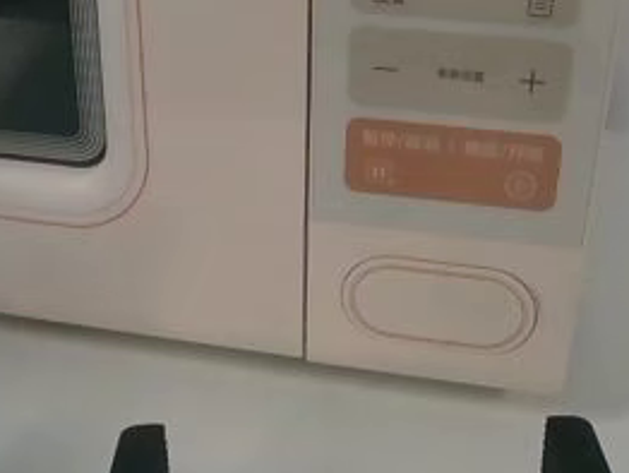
From the spot at (454, 416), how far is the spot at (193, 37) in millimetres? Number only.
143

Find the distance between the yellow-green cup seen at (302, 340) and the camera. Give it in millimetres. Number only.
no yellow-green cup visible

Say the depth of the button seen at (438, 306). Give it in millimetres. Number only.
280

In this picture, how far from the camera is the spot at (325, 469) in millimetres? Number only.
283

